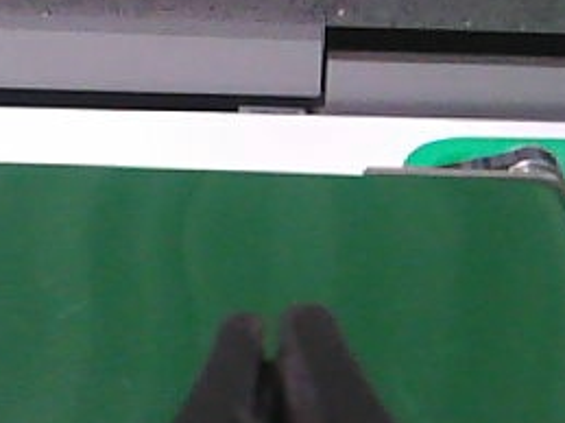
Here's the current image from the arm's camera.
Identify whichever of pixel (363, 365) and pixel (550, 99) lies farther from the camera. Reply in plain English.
Pixel (550, 99), I'd say.
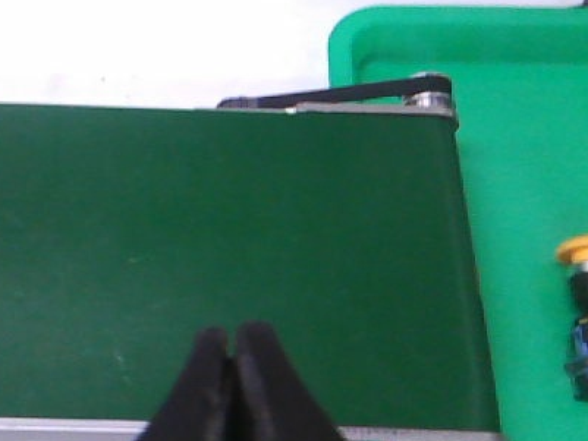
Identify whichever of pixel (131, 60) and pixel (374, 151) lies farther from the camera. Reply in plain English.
Pixel (131, 60), I'd say.
